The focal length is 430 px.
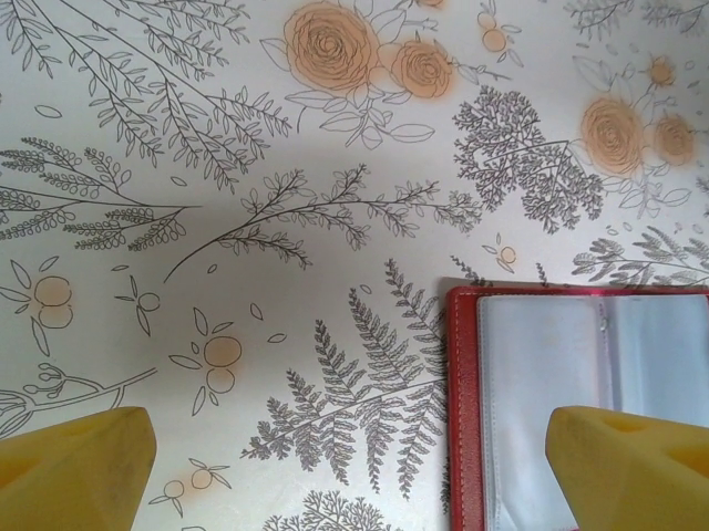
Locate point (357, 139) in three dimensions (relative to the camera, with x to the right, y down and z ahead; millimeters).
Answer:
(0, -52, 177)

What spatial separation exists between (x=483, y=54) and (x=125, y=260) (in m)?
0.177

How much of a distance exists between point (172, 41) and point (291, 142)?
2.25 inches

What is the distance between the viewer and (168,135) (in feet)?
0.513

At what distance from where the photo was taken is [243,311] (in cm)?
15.7

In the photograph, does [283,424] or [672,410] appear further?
[672,410]

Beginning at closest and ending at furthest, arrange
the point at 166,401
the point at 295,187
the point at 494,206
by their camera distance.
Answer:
the point at 166,401 → the point at 295,187 → the point at 494,206

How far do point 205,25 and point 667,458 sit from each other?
7.48 inches

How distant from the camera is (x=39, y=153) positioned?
144mm

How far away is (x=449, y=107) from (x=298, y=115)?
0.068m

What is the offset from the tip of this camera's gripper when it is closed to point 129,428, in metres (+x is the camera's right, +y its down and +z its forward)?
(-0.045, -0.004, -0.014)

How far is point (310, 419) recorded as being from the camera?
160mm

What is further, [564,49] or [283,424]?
[564,49]

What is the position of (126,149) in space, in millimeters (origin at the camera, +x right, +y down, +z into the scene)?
(-82, -41, 152)

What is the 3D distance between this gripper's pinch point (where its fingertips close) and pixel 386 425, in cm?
7.9

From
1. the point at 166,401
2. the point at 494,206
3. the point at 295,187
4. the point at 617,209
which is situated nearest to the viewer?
the point at 166,401

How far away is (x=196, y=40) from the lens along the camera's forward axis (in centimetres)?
16.3

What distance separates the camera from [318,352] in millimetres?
163

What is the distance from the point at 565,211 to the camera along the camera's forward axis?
0.203 m

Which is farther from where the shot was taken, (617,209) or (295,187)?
(617,209)

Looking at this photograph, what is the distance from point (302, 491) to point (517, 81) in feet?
0.660

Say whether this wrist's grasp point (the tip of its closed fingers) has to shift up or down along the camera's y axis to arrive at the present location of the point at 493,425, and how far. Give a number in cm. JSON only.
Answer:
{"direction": "down", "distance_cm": 2.8}

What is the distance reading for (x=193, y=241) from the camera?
0.508 feet

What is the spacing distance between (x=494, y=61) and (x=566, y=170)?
6.2 centimetres

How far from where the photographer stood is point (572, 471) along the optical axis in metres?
0.089

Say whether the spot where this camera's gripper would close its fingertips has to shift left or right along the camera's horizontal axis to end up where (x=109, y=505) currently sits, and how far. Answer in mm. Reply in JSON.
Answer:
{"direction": "left", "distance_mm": 45}

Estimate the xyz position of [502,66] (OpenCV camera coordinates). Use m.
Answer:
(0.068, -0.094, 0.202)
